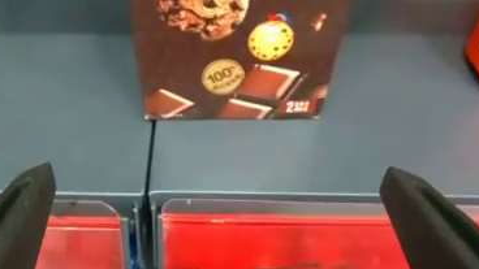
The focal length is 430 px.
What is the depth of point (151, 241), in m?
0.206
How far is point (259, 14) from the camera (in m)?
0.173
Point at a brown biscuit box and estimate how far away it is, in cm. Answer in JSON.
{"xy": [240, 17], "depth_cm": 17.5}
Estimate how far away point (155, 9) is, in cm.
17.4
